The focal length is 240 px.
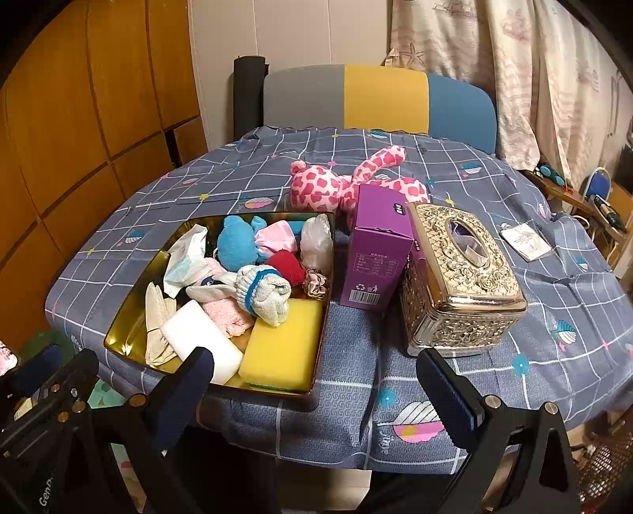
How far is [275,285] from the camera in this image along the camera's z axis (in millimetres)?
224

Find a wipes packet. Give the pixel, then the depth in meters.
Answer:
(186, 256), 0.291 meters

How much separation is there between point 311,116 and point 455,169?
64.6 centimetres

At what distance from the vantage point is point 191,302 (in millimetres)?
254

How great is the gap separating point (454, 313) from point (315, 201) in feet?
0.867

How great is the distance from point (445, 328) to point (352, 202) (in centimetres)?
23.2

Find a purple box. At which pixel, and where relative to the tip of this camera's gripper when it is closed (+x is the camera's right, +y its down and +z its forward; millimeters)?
(375,250), offset (57, -62, 98)

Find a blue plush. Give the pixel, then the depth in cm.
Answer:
(237, 248), 31.4 cm

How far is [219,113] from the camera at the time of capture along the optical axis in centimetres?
114.0

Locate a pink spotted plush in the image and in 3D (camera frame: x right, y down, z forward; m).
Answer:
(321, 186), at (0.011, -0.138, 0.356)

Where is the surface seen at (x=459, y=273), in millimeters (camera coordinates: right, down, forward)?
(128, -3, 188)

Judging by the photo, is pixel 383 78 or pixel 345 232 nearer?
pixel 345 232

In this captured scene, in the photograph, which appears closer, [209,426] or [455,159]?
[209,426]

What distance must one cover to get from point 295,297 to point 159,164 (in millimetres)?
1105

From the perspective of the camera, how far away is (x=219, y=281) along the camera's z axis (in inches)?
10.81

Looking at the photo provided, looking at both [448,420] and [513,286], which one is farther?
[513,286]

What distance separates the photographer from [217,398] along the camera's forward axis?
0.731 feet

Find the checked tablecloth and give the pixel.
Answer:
(554, 284)

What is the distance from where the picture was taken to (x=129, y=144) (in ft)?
2.266

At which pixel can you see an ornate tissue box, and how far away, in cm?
(459, 276), 18.5 cm

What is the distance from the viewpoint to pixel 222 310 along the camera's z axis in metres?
0.260

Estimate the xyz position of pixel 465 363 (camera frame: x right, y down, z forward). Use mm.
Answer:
(173, 99, 226)

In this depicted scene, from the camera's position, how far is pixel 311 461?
20.8cm
